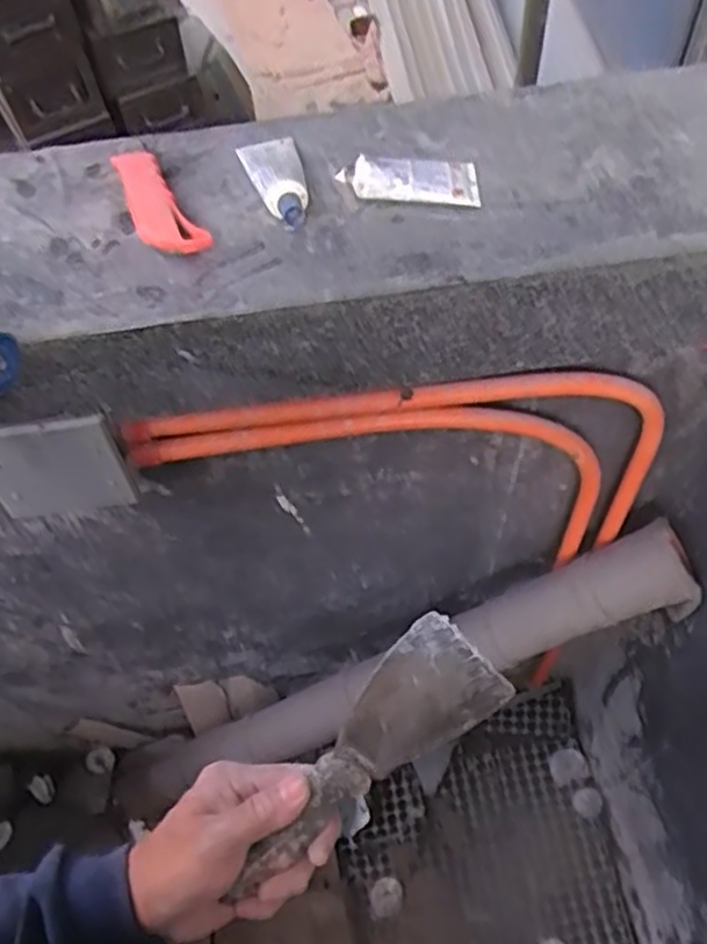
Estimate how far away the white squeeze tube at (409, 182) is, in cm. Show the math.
Endpoints: (335, 175), (479, 186)
True size ≈ 10.9 cm
Apparent size = √((479 - 335)² + (186 - 175)²) = 144 px
Focal length ≈ 780 px
Depth = focal length · true size / apparent size = 780 · 10.9 / 144 = 59.0 cm
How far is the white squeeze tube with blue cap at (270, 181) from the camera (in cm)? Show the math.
Endpoints: (263, 142), (295, 227)
True size ≈ 7.1 cm
Apparent size = √((295 - 263)² + (227 - 142)²) = 91 px
Depth = focal length · true size / apparent size = 780 · 7.1 / 91 = 60.9 cm
